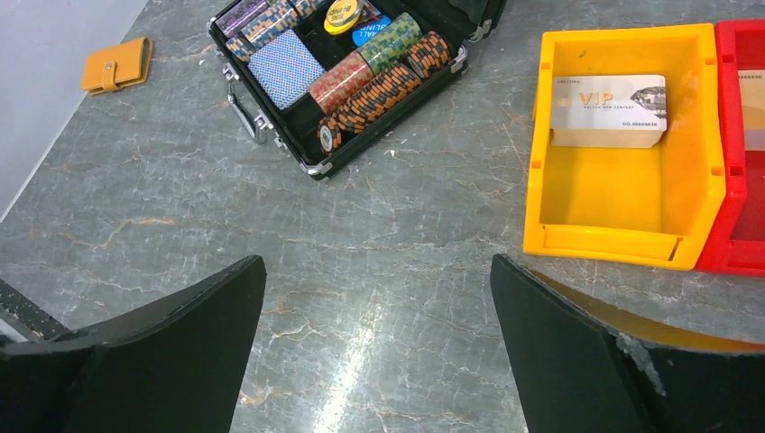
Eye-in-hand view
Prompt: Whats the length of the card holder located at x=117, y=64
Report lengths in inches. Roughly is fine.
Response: 4in

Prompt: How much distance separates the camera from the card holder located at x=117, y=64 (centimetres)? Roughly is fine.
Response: 57cm

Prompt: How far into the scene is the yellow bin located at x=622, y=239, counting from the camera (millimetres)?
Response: 289mm

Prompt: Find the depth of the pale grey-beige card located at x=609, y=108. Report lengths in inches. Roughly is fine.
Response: 13in

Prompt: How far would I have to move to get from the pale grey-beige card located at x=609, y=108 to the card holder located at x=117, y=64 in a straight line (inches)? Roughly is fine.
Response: 25in

